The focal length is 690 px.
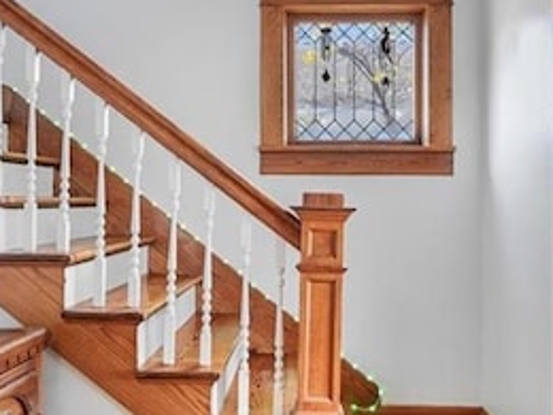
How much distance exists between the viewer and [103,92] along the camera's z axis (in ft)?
8.02

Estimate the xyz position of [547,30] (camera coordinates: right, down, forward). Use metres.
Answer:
(1.02, -0.66, 2.61)

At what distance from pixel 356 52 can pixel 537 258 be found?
5.11ft

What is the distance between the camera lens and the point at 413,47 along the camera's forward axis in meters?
3.68

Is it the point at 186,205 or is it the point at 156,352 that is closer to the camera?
the point at 156,352

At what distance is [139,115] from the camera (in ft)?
7.85

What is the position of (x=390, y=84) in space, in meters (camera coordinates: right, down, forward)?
(0.61, -0.65, 3.68)

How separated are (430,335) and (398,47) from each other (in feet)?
4.99

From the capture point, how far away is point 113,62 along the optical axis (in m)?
3.61

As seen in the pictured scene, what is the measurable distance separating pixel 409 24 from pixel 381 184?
0.87 m

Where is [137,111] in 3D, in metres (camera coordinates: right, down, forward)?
(-0.48, -0.33, 2.40)

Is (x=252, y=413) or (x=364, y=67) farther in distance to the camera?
(x=364, y=67)

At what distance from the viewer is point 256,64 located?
3581 millimetres

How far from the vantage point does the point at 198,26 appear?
3600mm

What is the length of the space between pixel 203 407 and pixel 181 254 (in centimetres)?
129

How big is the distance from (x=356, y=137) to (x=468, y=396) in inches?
58.0

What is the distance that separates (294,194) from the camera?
11.7ft

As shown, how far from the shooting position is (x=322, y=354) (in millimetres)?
2245

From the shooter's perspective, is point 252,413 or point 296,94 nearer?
point 252,413

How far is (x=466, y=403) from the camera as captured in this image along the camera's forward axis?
348 cm

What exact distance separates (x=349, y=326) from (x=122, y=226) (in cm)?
127
